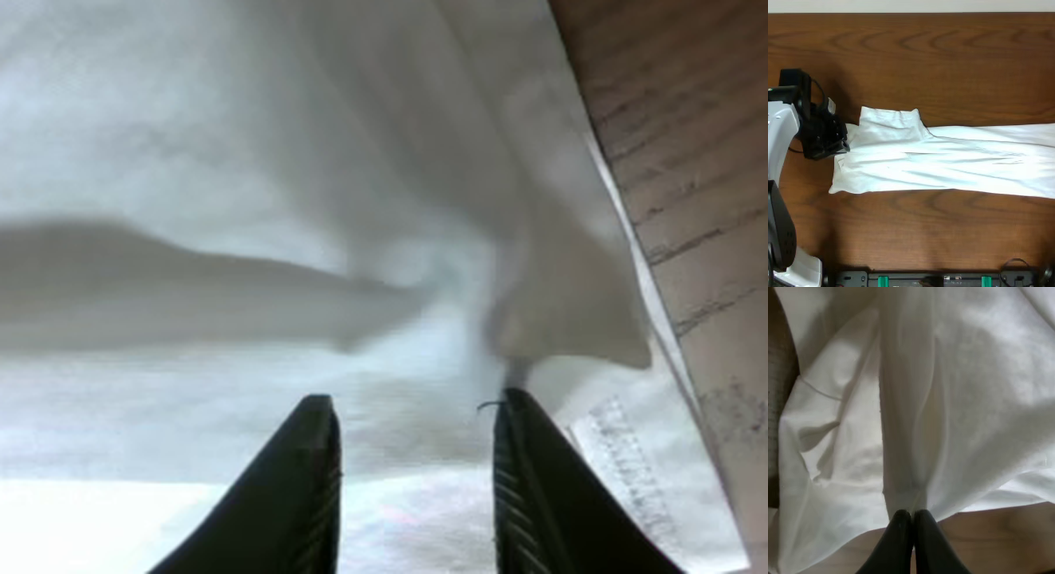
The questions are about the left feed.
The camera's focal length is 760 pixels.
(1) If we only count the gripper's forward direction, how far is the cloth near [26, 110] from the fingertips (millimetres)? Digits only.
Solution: 55
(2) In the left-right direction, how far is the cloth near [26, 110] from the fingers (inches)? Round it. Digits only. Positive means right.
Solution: -3
